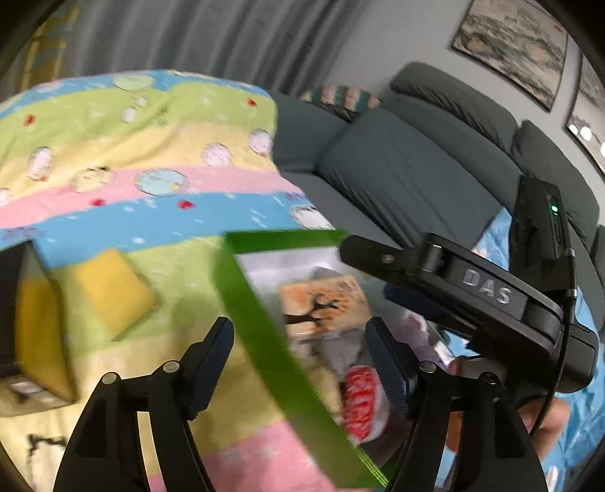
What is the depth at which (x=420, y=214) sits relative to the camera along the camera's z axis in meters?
0.581

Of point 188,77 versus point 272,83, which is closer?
point 188,77

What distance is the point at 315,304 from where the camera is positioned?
7.42 inches

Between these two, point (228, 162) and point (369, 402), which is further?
point (228, 162)

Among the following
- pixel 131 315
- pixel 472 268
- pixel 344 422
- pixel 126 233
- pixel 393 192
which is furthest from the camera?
pixel 393 192

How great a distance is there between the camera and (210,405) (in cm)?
16.5

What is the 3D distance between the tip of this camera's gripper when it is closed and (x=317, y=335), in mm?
54

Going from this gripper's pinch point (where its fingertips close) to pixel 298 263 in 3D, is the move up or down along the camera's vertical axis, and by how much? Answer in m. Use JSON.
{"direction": "up", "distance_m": 0.029}

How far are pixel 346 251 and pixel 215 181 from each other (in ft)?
1.279

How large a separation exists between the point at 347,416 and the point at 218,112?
23.40 inches

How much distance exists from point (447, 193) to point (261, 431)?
2.305 ft

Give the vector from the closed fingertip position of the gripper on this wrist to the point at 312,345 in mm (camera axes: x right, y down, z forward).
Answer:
(10, 37, 55)

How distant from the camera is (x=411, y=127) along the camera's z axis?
645 millimetres

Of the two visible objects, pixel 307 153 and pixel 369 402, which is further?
pixel 307 153

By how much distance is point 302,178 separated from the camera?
691mm

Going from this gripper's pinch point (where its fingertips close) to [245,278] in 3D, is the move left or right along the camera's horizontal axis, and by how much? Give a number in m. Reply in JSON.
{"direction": "left", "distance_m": 0.046}

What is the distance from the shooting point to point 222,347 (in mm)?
96

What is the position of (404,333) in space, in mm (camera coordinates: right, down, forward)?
(114, 81, 229)

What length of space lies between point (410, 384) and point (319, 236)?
0.884 feet

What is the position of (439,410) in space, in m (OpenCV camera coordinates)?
(0.042, 0.046, 0.050)

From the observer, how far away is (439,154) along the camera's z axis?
1.978 ft

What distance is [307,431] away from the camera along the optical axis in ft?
0.497

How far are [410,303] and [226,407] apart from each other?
18.5cm

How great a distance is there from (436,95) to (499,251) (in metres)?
0.614

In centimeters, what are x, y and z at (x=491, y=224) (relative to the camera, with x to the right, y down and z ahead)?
(53.8, -9.9, 48.9)

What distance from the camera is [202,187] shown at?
39.6cm

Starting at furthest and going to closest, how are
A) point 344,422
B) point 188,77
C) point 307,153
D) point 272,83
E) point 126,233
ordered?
point 272,83 → point 307,153 → point 188,77 → point 126,233 → point 344,422
